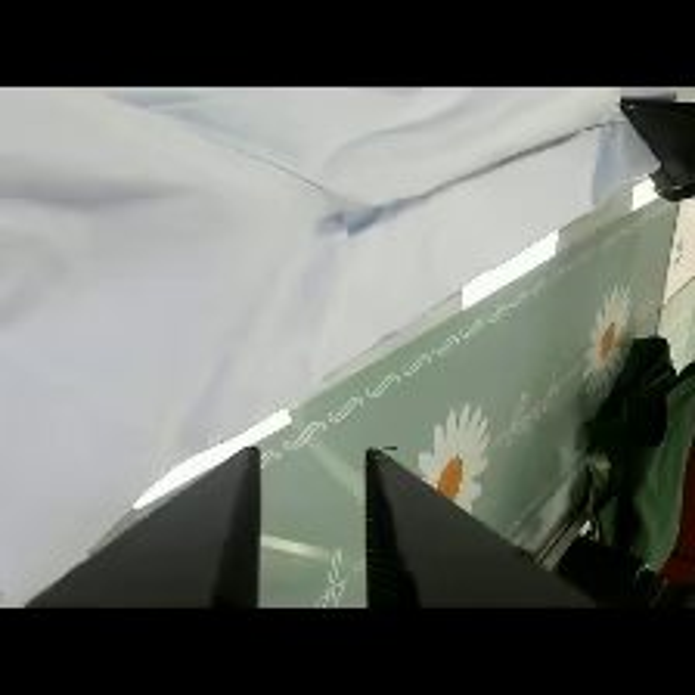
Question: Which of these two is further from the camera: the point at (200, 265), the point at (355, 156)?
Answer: the point at (355, 156)

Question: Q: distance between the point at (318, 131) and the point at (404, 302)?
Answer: approximately 126 mm

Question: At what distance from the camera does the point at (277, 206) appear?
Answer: approximately 313 mm

